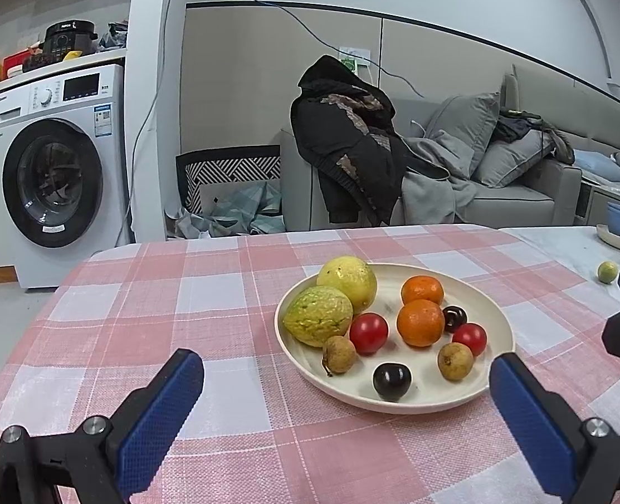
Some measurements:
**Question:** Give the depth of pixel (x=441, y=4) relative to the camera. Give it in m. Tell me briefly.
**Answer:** Maybe 1.58 meters.

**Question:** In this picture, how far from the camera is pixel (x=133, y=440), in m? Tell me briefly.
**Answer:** 0.07 meters or so.

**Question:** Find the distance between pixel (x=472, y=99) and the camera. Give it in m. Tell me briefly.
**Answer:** Looks like 1.30 meters.

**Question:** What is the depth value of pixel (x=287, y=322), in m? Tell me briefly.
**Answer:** 0.27 meters or so.

